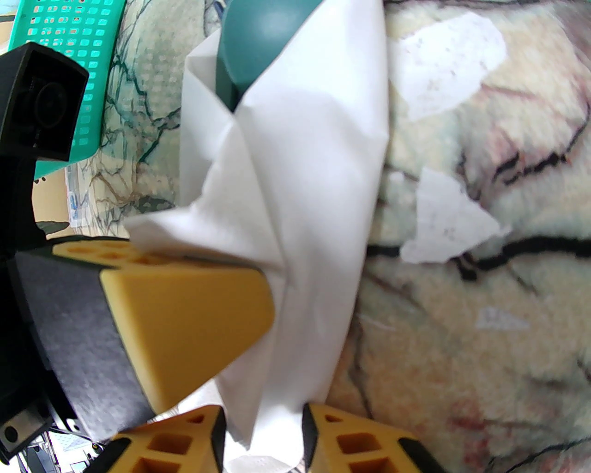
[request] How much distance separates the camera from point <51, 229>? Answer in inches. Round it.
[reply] 21 in, roughly.
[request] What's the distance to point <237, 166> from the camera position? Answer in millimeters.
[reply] 69 mm, roughly.
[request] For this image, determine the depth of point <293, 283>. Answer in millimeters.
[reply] Roughly 80 mm.
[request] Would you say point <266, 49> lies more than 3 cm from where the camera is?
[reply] yes
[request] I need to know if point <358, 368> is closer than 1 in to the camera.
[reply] no
